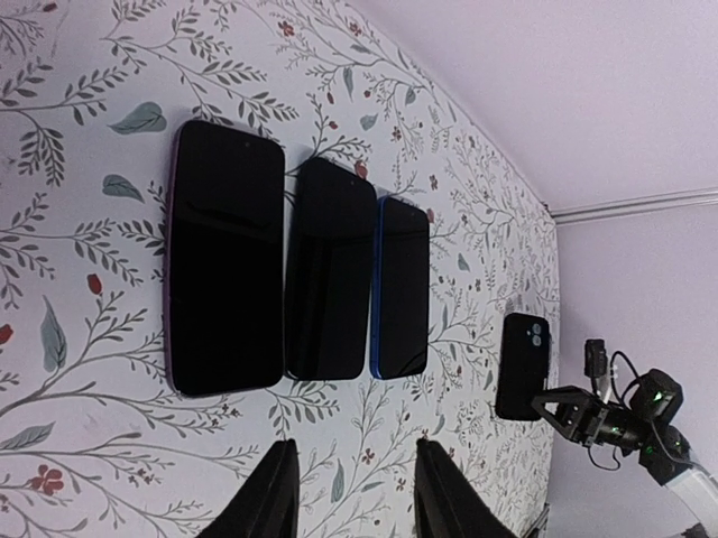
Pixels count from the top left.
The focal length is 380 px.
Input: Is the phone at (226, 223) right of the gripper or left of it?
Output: left
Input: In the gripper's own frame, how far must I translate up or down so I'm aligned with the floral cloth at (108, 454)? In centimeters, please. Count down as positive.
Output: 5.5
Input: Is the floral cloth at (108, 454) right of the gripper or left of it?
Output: left
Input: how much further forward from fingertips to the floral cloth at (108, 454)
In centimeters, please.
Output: 2.5
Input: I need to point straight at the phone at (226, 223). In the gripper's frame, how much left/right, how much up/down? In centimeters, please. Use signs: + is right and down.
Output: (-7.0, -2.2)
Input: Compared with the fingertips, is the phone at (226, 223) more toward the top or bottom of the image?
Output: top
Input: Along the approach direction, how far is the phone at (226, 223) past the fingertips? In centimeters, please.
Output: 12.3
